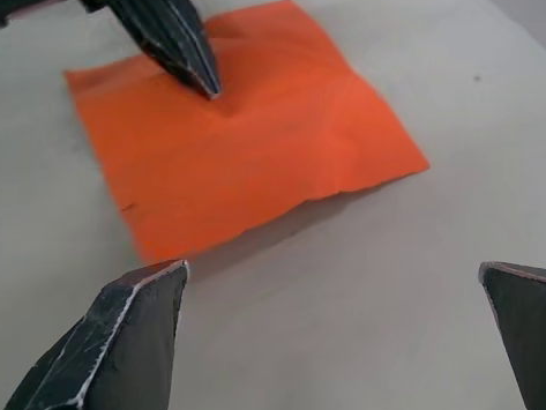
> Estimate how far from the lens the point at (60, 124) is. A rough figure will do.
It's 22 centimeters away.
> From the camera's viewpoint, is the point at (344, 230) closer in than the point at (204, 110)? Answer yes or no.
Yes
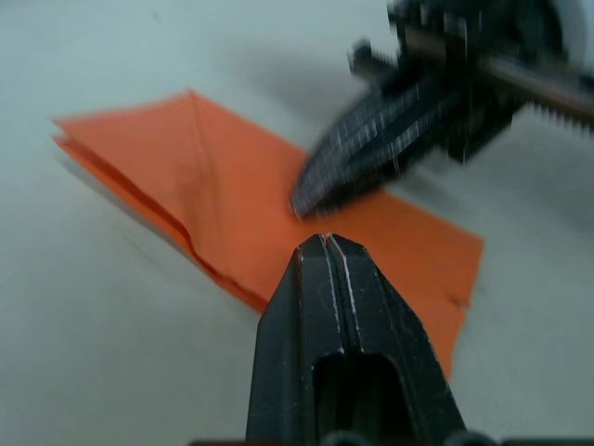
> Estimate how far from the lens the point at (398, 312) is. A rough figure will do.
It's 7 centimeters away.
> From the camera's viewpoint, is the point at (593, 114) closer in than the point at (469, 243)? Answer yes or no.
Yes
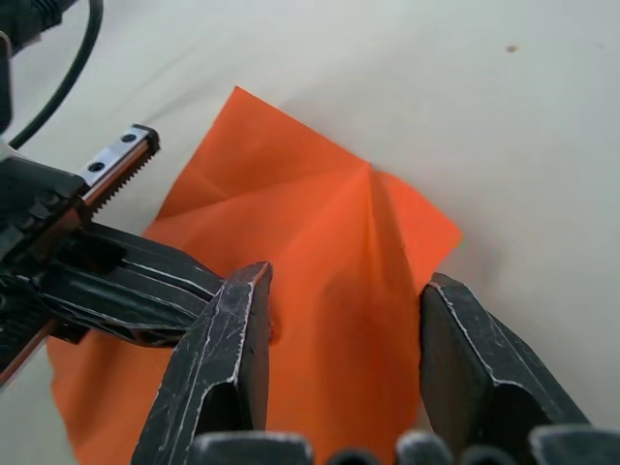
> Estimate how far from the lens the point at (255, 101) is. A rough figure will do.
It's 17 centimeters away.
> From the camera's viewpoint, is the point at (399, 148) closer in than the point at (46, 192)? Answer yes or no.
No
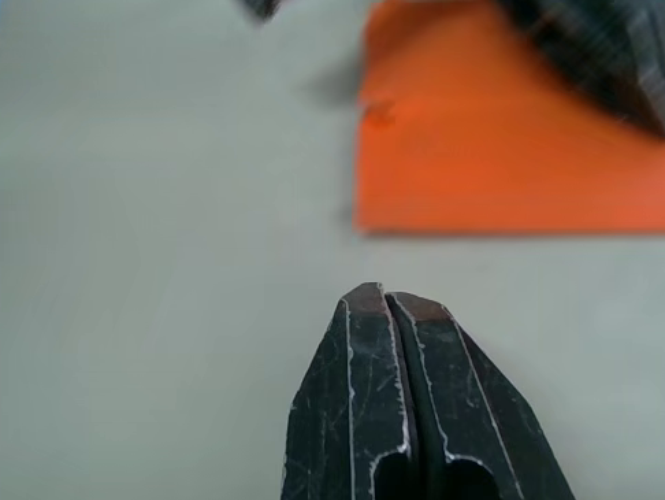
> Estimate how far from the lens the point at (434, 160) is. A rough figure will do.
It's 12 centimeters away.
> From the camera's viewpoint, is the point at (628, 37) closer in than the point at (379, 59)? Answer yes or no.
Yes
